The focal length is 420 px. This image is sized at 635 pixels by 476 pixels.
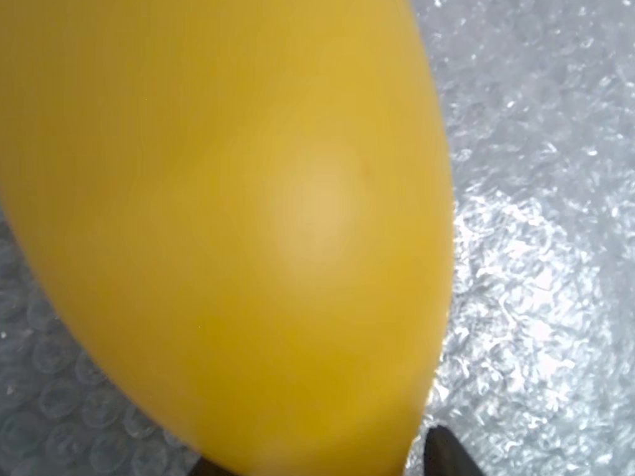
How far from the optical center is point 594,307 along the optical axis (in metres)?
0.142

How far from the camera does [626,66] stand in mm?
147

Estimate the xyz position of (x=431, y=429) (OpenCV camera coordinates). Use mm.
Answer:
(26, 40, 95)

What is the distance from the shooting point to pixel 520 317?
138mm

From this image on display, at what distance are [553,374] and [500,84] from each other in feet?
0.307

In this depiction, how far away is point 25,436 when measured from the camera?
11.3cm

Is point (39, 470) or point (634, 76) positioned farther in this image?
point (634, 76)

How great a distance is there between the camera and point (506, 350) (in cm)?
13.8

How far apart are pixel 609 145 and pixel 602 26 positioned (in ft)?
0.138

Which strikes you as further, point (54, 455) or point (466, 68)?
point (466, 68)

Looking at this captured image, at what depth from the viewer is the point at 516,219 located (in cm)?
13.9

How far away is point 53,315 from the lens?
116 mm

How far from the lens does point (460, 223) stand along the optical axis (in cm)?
13.5

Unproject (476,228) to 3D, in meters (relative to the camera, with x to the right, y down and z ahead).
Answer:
(0.053, -0.003, 0.136)

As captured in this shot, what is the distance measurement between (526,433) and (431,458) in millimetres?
64

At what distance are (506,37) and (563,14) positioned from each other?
0.085ft
